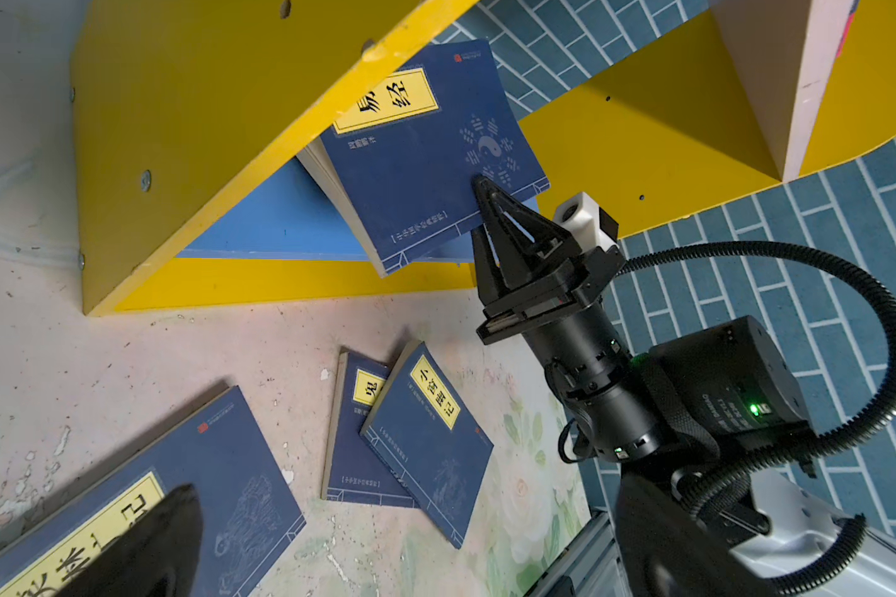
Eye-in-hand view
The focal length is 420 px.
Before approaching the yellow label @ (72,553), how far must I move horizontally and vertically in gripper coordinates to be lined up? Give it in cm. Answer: The sideways and vertical offset from the gripper's axis to the yellow label @ (72,553) is 19.8 cm left and 17.5 cm down.
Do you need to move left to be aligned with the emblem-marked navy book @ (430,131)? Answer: No.
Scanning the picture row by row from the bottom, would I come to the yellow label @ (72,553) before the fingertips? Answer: Yes.
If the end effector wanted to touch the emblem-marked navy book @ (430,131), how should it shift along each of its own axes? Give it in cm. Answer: It's 2.0 cm right, 2.7 cm up and 23.7 cm forward.
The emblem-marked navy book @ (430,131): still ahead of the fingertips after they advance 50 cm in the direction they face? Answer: No.
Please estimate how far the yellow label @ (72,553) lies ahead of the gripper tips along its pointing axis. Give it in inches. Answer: About 3.7 in, forward only.
